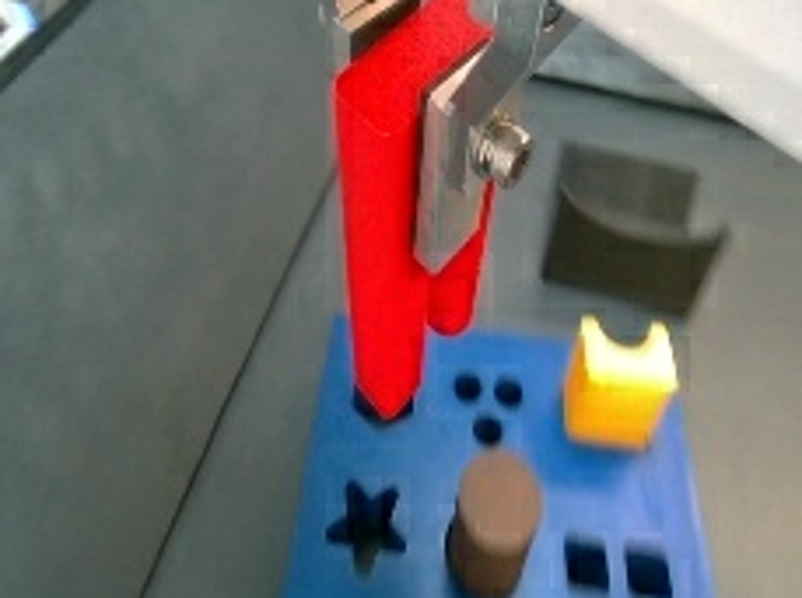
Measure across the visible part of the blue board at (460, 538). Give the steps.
Real size ≈ 22.7 cm
Edge pixels: (295, 538), (702, 538)
Apparent size = 702 - 295 = 407 px
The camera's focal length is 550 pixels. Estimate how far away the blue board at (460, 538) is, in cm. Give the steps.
Distance = focal length * real size / apparent size = 550 * 22.7 / 407 = 30.7 cm
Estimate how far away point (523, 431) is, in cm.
34.1
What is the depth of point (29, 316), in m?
0.325
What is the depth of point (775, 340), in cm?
42.9
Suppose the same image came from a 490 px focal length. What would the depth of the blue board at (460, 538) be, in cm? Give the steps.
Distance = focal length * real size / apparent size = 490 * 22.7 / 407 = 27.3 cm
